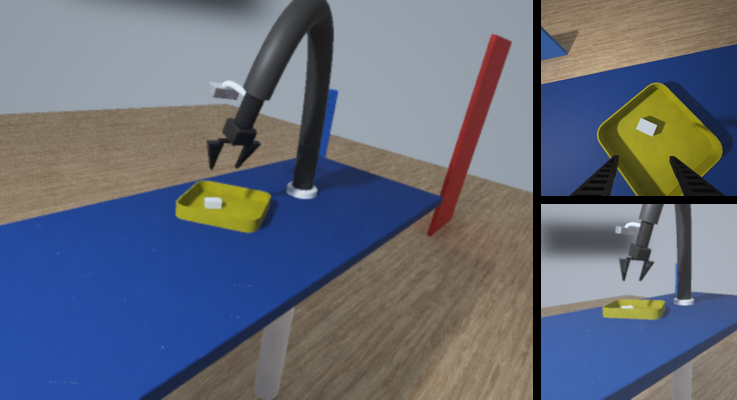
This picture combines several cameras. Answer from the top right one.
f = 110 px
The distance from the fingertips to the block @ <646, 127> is 10.5 cm.
